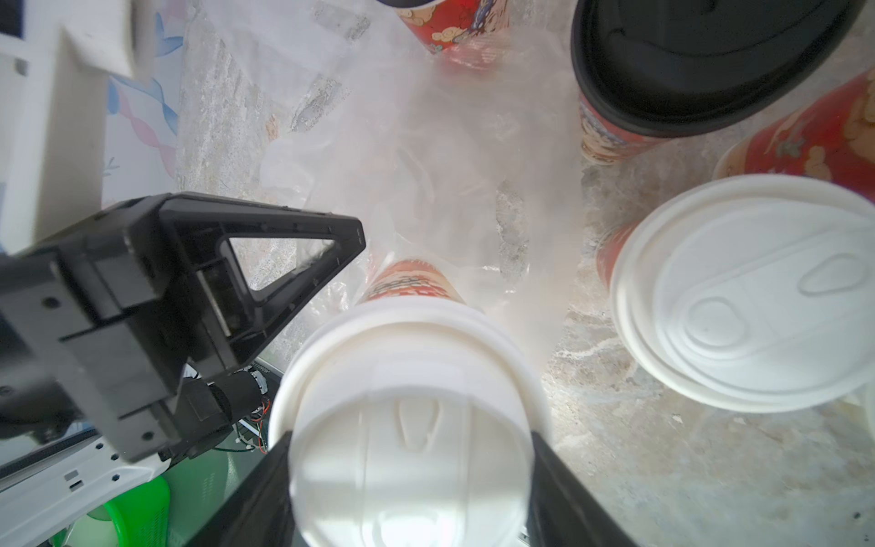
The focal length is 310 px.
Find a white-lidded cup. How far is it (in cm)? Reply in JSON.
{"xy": [424, 456], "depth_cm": 7.3}
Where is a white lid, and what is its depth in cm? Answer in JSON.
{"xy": [745, 299], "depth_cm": 11.5}
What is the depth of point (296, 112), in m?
0.397
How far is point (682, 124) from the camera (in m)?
0.125
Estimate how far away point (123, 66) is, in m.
0.098
